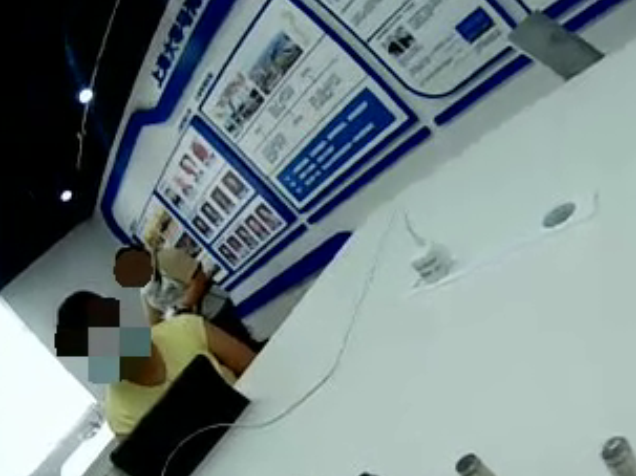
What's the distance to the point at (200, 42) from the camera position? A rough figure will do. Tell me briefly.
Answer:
Maybe 267 cm.
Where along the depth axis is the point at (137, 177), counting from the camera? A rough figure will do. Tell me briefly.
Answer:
Maybe 392 cm.
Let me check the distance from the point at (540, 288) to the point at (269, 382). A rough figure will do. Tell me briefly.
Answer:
Roughly 49 cm in a straight line.
